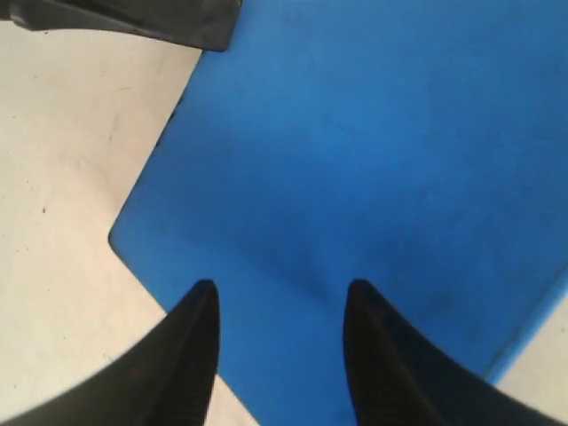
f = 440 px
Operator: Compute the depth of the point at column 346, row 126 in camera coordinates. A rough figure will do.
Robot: Approximately 14 cm.
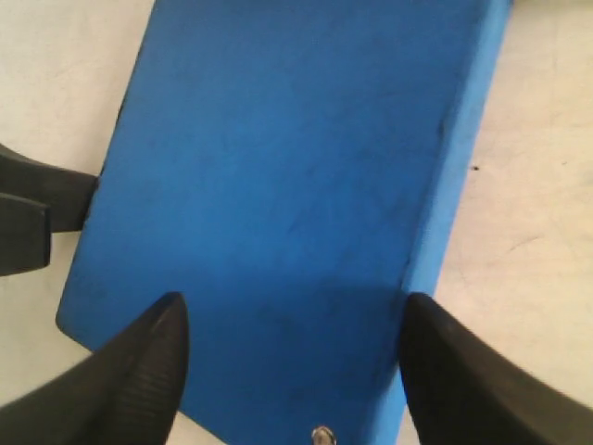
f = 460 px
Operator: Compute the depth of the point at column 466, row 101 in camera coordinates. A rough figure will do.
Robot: Approximately 12 cm.
